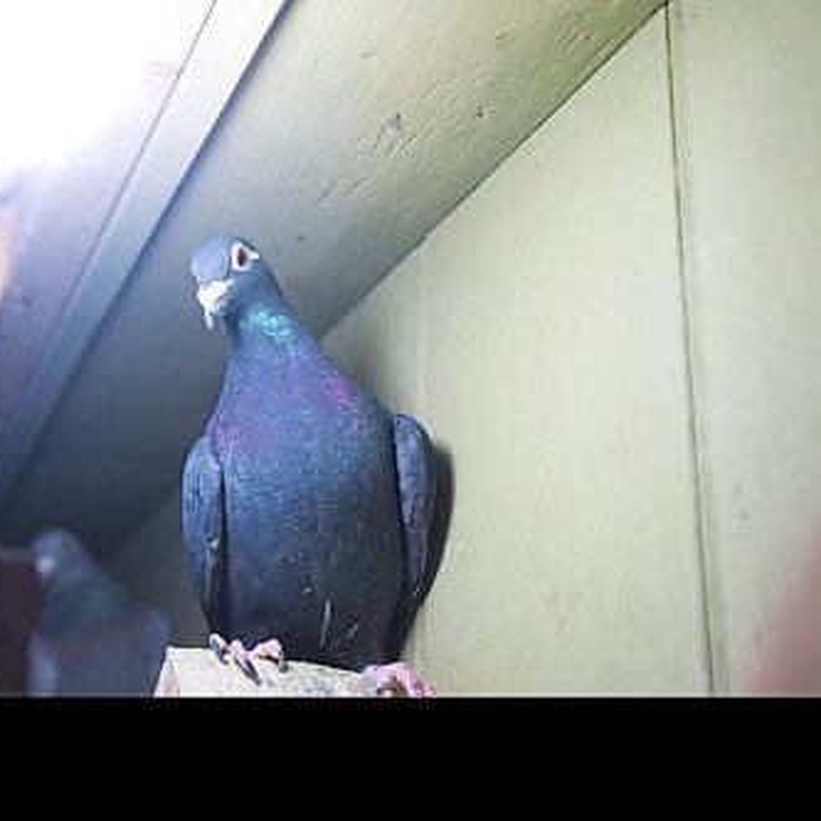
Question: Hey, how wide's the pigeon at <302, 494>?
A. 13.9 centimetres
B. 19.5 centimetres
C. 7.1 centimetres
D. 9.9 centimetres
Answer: A.

